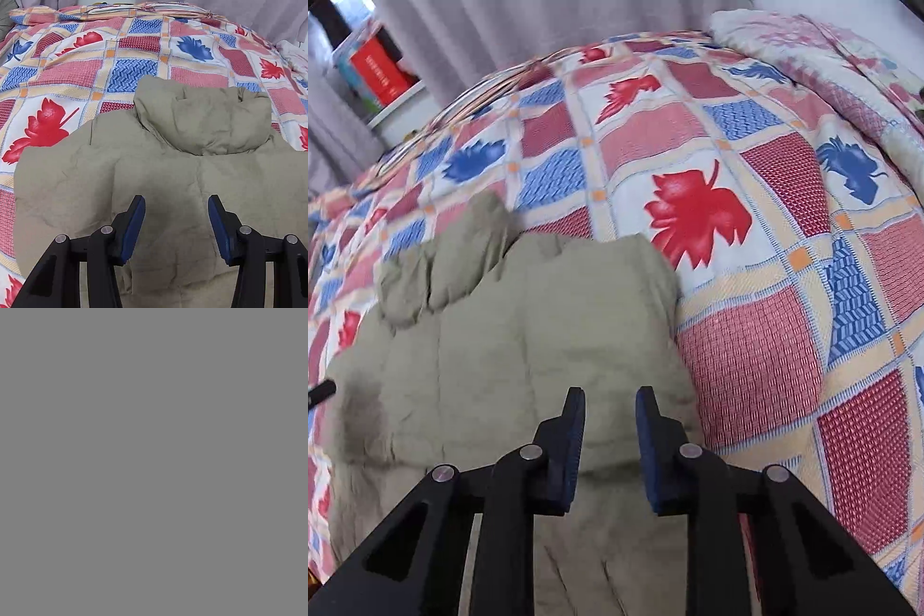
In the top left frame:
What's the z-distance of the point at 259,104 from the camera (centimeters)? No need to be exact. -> Around 22 cm.
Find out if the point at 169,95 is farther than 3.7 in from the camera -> yes
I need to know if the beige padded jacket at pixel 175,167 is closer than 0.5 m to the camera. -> yes
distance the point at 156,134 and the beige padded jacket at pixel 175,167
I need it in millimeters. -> Estimated: 55 mm.
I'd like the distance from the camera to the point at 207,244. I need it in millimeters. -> I'd say 148 mm.
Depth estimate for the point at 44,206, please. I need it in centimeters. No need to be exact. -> About 15 cm from the camera.
